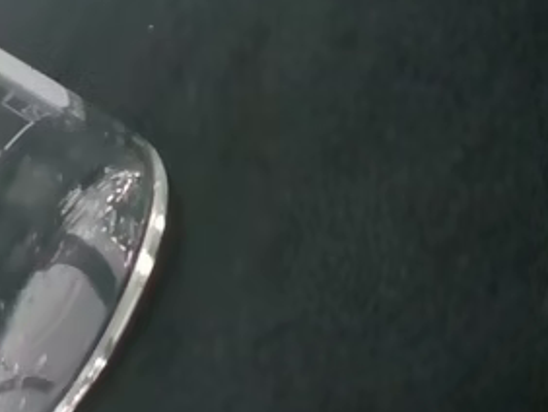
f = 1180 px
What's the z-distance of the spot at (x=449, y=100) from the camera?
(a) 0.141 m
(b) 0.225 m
(a)
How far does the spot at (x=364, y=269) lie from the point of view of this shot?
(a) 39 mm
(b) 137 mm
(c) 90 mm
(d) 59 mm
(b)
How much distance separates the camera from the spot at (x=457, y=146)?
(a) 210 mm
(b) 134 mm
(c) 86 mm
(b)
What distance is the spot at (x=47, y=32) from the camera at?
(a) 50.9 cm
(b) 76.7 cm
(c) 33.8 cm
(c)
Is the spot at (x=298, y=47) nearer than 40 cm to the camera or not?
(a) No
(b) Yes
(b)
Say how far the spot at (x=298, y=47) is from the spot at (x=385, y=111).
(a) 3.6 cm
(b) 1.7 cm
(a)
